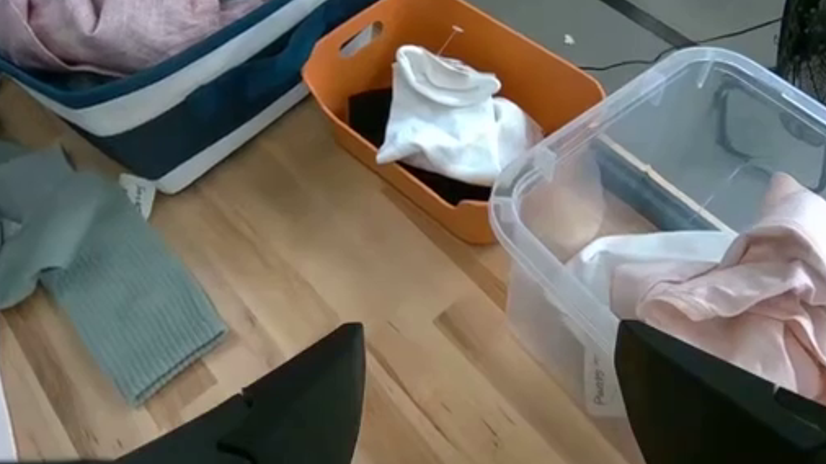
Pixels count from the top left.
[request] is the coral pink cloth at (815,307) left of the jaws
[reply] nope
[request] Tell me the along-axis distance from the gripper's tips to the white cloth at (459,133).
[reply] The white cloth at (459,133) lies ahead of the gripper tips, along the gripper axis, by 29.0 cm.
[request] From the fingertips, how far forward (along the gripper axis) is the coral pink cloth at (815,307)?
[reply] Projected onto the approach axis, the distance from the fingertips to the coral pink cloth at (815,307) comes to 10.5 cm.
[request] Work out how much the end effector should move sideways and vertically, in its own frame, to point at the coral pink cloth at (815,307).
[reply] The alignment correction needed for the coral pink cloth at (815,307) in the gripper's own frame is 14.5 cm to the right and 4.5 cm down.
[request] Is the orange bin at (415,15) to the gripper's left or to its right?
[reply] With respect to the fingers, the orange bin at (415,15) is located on the left.
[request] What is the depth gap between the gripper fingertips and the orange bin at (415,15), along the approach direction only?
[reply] Along the gripper's pointing direction, the orange bin at (415,15) lies ahead of the fingertips by 38.8 cm.
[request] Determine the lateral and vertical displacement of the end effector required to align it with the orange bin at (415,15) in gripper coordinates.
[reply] To center the orange bin at (415,15) on the tool axis, the gripper moves 4.0 cm to the left and 8.7 cm up.
